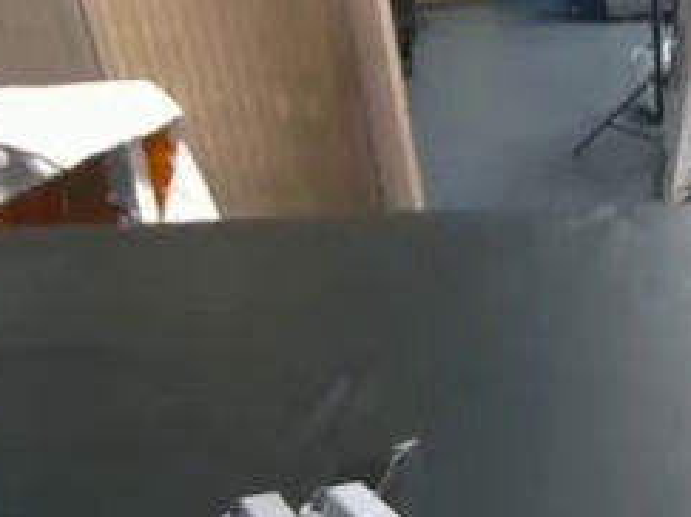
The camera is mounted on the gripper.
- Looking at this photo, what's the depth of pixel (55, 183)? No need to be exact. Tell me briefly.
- Pixel (55, 183) appears at a camera distance of 1.4 m.
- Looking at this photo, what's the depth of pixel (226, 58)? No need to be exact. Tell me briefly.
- Pixel (226, 58) appears at a camera distance of 2.0 m.
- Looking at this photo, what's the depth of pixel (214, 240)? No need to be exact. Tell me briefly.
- Pixel (214, 240) appears at a camera distance of 0.7 m.
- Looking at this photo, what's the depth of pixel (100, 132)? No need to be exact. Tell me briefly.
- Pixel (100, 132) appears at a camera distance of 1.2 m.
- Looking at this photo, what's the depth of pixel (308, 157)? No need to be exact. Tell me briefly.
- Pixel (308, 157) appears at a camera distance of 2.1 m.
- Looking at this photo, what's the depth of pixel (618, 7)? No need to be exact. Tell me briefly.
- Pixel (618, 7) appears at a camera distance of 5.7 m.
